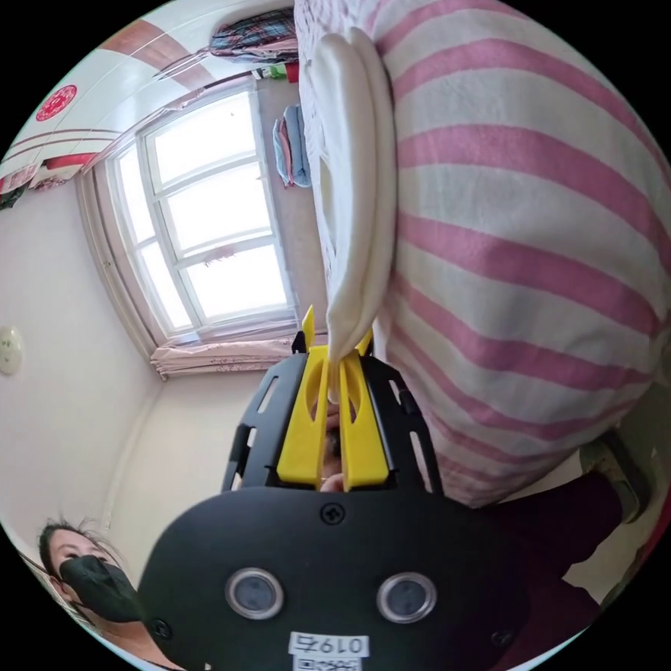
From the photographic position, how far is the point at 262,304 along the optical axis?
9.307 feet

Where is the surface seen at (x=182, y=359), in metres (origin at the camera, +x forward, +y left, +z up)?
(2.679, 2.257, -0.324)

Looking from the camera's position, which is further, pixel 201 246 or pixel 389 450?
pixel 201 246

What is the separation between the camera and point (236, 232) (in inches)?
90.03

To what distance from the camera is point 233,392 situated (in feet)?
8.76

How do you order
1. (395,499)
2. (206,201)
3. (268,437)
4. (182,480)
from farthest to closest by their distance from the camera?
(206,201) → (182,480) → (268,437) → (395,499)

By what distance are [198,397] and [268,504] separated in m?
3.32

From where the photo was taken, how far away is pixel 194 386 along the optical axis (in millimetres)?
2764

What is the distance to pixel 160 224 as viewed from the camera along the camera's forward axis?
79.25 inches

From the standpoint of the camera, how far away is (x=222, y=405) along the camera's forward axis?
249.2cm

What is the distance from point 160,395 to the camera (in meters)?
2.60

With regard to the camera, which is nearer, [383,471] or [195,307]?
[383,471]

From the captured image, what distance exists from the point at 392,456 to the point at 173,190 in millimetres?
3246

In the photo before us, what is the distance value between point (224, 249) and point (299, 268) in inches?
39.35

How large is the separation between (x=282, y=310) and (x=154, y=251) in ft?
6.77

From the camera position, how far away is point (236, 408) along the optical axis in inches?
96.48

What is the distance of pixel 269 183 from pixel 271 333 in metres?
1.85

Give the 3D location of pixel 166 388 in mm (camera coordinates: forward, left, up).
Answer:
(2727, 2706, -804)

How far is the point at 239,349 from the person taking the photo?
270.7 cm

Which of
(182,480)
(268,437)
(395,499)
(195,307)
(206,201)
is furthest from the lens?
(195,307)

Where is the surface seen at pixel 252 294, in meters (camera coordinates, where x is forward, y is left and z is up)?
(2.738, 1.109, 0.566)

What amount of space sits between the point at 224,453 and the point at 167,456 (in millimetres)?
853

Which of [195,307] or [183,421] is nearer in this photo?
[183,421]
